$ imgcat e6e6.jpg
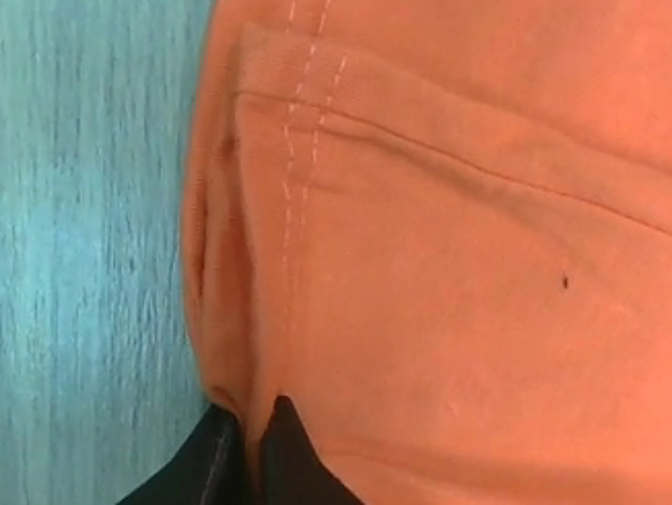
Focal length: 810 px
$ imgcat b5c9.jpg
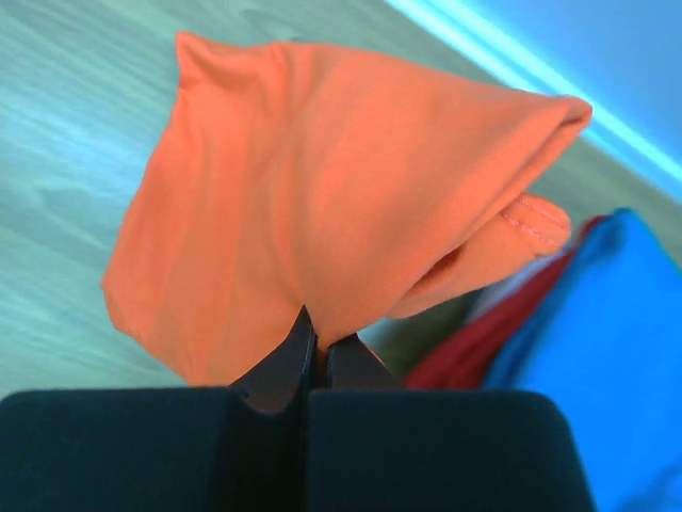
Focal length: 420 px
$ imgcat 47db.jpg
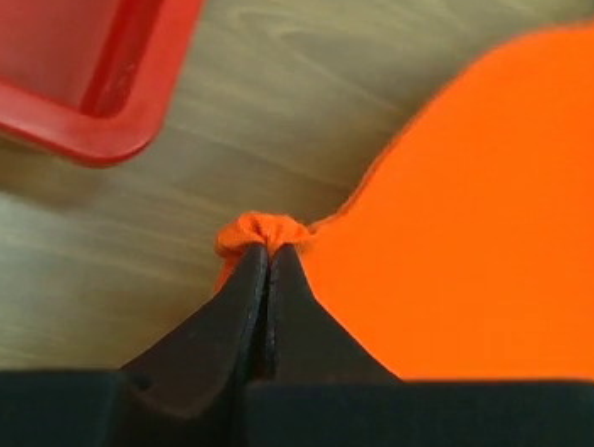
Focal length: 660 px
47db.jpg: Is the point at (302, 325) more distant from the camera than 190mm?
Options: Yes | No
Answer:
No
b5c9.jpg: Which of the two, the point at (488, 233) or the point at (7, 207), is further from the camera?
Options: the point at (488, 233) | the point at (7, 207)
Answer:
the point at (7, 207)
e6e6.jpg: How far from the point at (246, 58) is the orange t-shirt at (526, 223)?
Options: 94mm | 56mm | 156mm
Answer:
56mm
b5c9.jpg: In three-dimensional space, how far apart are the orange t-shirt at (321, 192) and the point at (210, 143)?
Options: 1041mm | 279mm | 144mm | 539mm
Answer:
144mm
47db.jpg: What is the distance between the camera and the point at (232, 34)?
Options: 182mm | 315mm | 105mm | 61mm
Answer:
315mm
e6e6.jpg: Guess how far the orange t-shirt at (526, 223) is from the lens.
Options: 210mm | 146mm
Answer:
146mm
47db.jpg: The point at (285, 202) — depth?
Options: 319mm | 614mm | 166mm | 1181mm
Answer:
319mm
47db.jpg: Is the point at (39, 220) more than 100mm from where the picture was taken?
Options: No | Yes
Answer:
Yes
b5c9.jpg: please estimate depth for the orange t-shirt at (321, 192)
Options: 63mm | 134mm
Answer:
134mm
